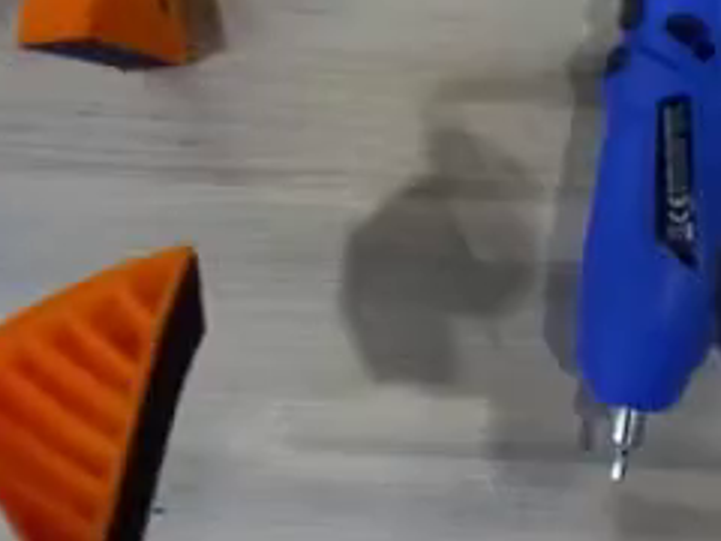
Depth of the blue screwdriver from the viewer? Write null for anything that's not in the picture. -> 31.4 centimetres
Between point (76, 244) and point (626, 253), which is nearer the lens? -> point (626, 253)
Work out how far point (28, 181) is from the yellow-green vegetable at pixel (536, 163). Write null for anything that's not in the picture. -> null
